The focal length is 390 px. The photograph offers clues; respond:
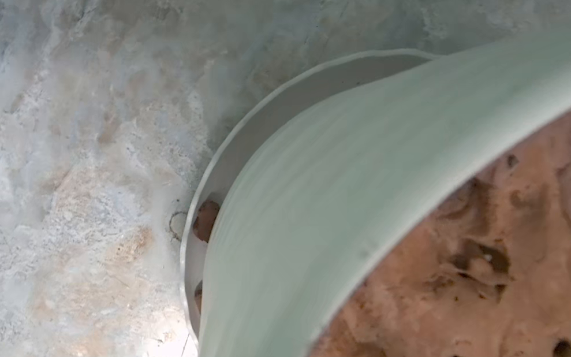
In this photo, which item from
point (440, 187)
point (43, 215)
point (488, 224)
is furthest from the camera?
point (43, 215)

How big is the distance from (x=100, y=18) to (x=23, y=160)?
0.084 m

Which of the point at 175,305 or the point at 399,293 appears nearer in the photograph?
the point at 399,293

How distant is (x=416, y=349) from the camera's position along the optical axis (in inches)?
4.78

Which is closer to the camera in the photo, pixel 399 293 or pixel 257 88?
pixel 399 293

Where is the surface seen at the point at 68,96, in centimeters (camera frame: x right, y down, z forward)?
(-11.8, -4.2, 19.9)

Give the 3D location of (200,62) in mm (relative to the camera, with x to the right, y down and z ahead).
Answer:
(-47, -57, 211)

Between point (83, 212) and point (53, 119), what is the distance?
0.051 m

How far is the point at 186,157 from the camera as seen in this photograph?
21.5 cm

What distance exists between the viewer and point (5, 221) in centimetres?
19.8

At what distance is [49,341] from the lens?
21.1 centimetres

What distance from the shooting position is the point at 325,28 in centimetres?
22.2

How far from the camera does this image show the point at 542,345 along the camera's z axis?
0.409 feet

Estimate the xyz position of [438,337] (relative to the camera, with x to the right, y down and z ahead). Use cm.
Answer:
(4.4, 4.5, 12.1)

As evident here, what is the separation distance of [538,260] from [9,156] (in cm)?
23.7

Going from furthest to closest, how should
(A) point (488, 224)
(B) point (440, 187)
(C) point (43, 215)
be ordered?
(C) point (43, 215) → (A) point (488, 224) → (B) point (440, 187)

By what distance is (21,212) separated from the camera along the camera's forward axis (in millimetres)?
199

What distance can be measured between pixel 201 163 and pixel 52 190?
86 millimetres

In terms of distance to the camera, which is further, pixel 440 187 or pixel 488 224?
pixel 488 224

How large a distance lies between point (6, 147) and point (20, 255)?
0.059 m

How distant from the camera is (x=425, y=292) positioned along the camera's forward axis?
119 mm

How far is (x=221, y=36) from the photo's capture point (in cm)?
21.2

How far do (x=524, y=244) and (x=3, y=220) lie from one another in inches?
9.43
